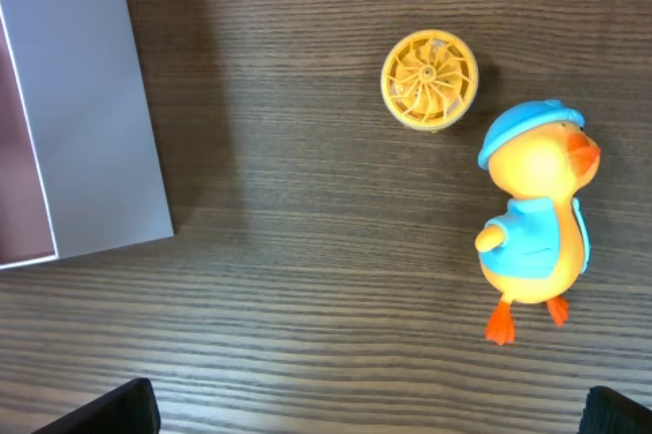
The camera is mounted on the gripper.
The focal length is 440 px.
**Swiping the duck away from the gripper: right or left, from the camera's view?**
right

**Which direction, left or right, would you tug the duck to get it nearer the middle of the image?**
left

